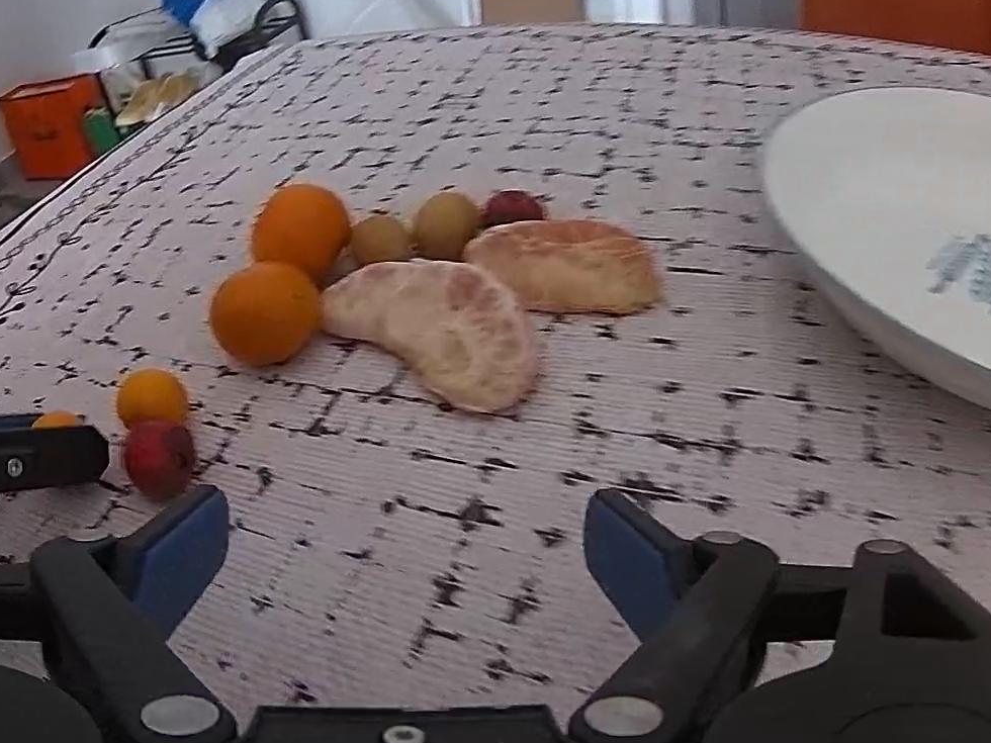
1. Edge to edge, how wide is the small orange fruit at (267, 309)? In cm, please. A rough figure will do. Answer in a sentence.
The span of the small orange fruit at (267, 309) from edge to edge is 4 centimeters.
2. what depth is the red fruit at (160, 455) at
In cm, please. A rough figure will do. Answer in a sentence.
Seen from the camera, the red fruit at (160, 455) lies at a depth of 22 centimeters.
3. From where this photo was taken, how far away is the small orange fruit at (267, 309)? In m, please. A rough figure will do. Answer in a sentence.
In camera coordinates, the small orange fruit at (267, 309) has a depth of 0.25 meters.
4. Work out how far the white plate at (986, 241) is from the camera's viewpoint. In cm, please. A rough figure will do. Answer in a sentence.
The z-distance from the camera to the white plate at (986, 241) is 24 centimeters.
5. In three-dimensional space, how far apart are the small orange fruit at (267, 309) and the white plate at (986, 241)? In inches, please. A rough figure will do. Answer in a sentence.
Measured in 3D, the distance from the small orange fruit at (267, 309) to the white plate at (986, 241) is 11 inches.
